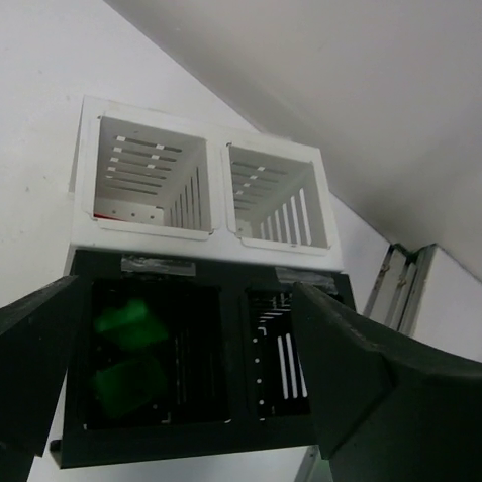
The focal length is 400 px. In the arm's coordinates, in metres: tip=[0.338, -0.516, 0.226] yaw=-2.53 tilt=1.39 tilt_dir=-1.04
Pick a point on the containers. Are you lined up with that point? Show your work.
Containers: pixel (218, 192)
Where the gripper would land, going straight down: (99, 376)
Offset right in the picture ≈ 0.044 m
Offset up in the picture ≈ 0.100 m
Picture right, in the arm's axes = (cos(yaw), sin(yaw)) = (cos(-2.53), sin(-2.53)) = (-0.819, -0.574)
Picture up, in the arm's axes = (-sin(yaw), cos(yaw)) = (0.574, -0.819)
Move = offset right · picture right + offset up · picture up = 0.044 · (-0.819, -0.574) + 0.100 · (0.574, -0.819) = (0.021, -0.107) m
Target = tip + move = (0.338, -0.516) + (0.021, -0.107) = (0.359, -0.623) m
Length of the move = √(0.021² + (-0.107)²) = 0.109 m
Lined up (within 0.02 m)? 0.109 ≥ 0.02, so no
